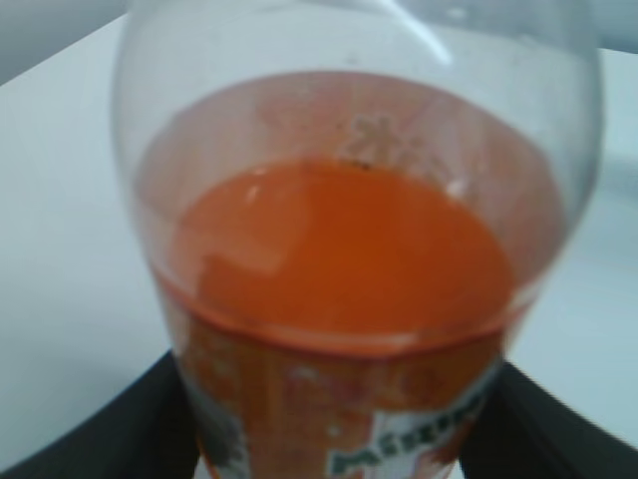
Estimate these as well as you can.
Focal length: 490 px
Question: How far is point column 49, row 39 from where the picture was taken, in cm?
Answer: 50.9 centimetres

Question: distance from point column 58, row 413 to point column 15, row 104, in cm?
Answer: 27.8 centimetres

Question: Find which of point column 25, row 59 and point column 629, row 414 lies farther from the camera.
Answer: point column 25, row 59

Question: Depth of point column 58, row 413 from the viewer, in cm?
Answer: 20.2 centimetres

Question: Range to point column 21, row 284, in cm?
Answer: 25.1 centimetres

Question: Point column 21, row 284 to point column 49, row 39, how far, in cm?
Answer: 36.1 centimetres

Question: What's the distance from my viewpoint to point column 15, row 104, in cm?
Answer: 38.2 centimetres

